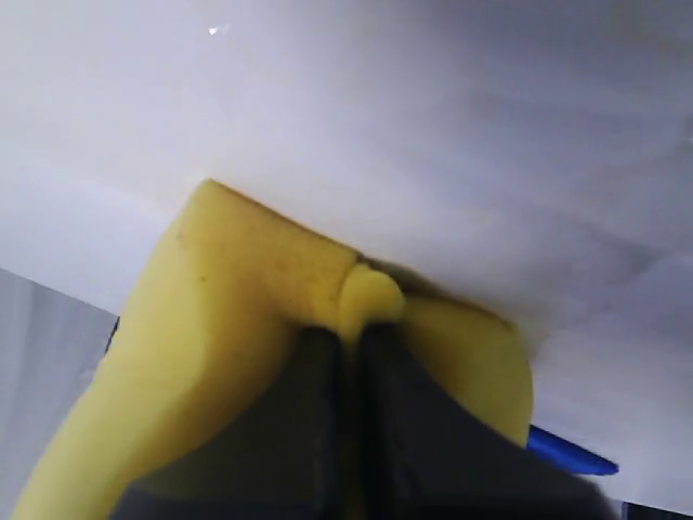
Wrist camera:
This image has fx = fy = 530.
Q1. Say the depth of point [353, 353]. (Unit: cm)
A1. 10.9

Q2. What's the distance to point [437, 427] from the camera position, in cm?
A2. 7.2

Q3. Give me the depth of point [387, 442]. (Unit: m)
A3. 0.069

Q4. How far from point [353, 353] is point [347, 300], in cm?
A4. 1.1

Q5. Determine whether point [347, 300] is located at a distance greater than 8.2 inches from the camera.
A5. No.

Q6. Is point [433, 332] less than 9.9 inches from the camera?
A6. Yes.

